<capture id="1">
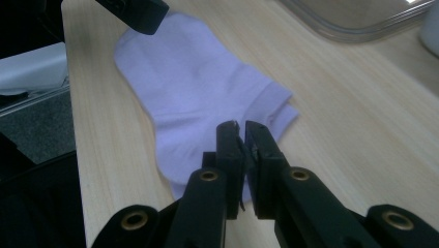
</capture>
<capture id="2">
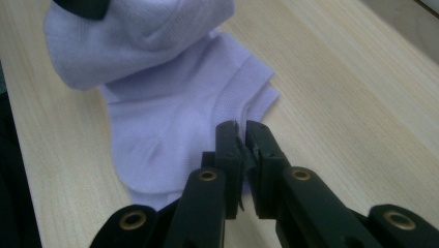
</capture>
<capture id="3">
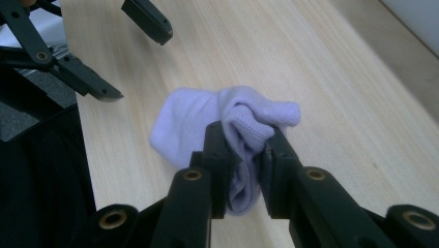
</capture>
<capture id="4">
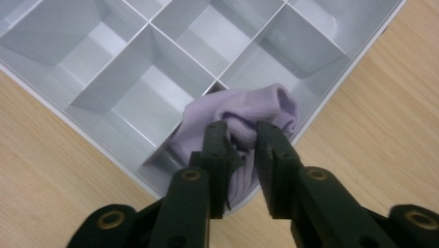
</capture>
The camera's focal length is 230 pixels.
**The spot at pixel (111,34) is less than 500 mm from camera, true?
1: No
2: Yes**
2

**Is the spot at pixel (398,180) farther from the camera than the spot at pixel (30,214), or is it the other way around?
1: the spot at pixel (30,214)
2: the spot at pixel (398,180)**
2

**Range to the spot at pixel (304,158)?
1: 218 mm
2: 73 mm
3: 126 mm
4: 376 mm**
1

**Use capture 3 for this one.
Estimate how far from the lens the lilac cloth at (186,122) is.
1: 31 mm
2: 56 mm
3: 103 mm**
3

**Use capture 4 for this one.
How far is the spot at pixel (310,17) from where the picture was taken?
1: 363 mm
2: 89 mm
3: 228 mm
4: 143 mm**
3

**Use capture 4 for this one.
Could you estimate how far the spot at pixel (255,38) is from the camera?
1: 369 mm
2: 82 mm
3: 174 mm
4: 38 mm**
3

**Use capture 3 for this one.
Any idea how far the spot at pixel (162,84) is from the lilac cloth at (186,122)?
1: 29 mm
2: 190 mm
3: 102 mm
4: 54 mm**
3

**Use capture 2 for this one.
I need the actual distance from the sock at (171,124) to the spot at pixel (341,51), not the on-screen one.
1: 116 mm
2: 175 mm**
1

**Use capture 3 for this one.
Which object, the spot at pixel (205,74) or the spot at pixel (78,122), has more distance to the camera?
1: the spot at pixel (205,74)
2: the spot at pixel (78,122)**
2

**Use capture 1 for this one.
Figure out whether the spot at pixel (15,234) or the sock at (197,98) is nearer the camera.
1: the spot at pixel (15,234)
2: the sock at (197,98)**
2

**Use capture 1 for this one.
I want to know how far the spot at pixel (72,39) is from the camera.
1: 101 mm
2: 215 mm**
2

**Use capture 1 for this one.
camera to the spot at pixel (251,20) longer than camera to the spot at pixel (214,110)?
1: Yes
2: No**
1

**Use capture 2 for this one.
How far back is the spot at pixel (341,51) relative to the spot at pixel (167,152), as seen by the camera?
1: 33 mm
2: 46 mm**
1

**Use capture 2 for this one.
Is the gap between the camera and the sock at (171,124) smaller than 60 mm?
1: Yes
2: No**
2

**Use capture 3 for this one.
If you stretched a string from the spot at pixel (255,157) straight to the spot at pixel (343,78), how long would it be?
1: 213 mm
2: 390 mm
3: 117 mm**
3

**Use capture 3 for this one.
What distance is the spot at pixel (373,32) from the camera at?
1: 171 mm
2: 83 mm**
1

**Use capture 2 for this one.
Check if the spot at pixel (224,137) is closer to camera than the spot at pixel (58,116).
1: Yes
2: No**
1

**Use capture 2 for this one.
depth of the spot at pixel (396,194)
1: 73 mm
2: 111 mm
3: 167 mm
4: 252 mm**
2

